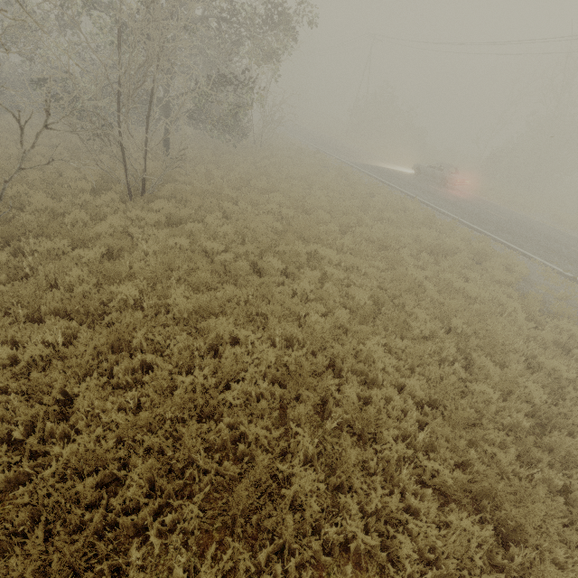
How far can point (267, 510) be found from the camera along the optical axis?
3.54m

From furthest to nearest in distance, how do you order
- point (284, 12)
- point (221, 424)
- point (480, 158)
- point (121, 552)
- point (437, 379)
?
1. point (480, 158)
2. point (284, 12)
3. point (437, 379)
4. point (221, 424)
5. point (121, 552)

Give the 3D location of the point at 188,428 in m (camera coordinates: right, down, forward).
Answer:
(-1.43, 1.99, 4.12)

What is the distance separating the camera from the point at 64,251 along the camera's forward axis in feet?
22.9

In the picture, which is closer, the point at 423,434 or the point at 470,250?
the point at 423,434

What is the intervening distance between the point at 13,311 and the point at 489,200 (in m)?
26.2

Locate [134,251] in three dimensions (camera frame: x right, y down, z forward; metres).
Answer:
(-4.12, -1.00, 7.70)

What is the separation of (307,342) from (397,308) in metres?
3.14

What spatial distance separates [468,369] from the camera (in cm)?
642

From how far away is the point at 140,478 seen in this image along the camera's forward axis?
11.8 feet

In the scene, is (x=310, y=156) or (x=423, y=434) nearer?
(x=423, y=434)

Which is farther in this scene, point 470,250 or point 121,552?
point 470,250

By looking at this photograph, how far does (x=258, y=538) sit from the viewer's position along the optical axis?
10.8ft

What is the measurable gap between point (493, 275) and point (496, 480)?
7.65 meters

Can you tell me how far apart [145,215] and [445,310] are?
30.4 ft

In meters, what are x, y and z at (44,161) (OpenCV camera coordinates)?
(-10.22, -5.35, 12.09)

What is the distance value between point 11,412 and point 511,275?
12880 mm

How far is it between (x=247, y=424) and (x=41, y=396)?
9.26 feet

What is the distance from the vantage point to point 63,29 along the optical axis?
41.1 feet

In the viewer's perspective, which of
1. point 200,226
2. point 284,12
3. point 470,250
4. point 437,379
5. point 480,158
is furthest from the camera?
point 480,158

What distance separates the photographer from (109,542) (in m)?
3.15

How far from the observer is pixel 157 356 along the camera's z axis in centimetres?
514

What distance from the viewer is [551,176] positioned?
1065 inches
